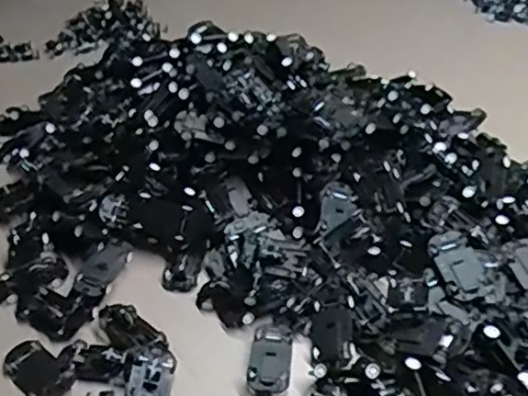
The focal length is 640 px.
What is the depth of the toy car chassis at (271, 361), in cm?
47.3
